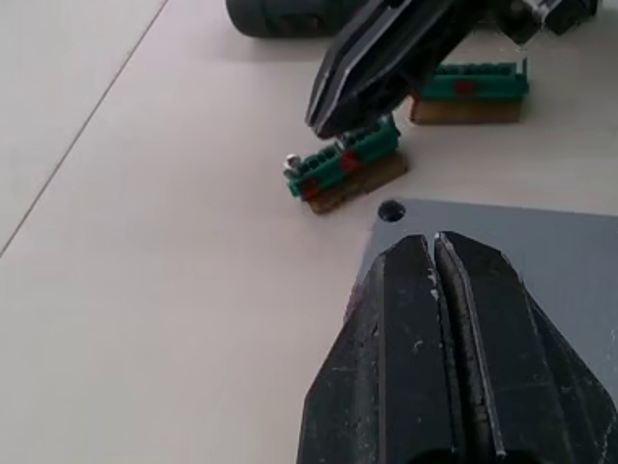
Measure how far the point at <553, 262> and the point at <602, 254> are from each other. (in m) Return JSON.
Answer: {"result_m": 0.011}
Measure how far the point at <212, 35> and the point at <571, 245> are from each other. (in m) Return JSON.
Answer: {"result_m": 0.227}
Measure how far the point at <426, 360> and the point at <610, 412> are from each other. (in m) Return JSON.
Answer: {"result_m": 0.019}
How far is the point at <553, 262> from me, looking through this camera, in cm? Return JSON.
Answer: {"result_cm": 13.4}
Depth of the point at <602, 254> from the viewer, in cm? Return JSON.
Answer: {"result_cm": 13.3}
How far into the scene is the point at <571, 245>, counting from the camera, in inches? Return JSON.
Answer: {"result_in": 5.3}
